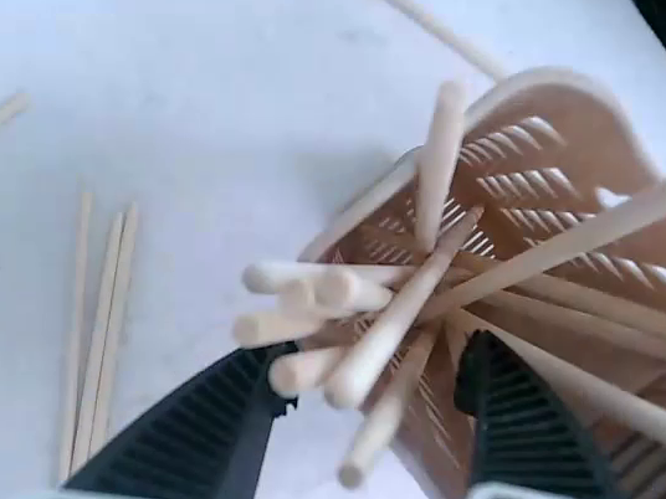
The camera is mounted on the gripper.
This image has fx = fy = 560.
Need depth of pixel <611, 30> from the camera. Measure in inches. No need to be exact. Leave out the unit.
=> 13
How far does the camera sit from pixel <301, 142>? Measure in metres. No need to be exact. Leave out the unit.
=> 0.27
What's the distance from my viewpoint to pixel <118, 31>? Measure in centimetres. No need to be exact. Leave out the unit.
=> 25
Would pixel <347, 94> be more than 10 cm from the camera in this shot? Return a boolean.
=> True
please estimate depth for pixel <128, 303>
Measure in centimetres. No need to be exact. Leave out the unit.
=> 24
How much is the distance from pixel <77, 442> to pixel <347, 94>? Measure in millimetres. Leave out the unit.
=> 201
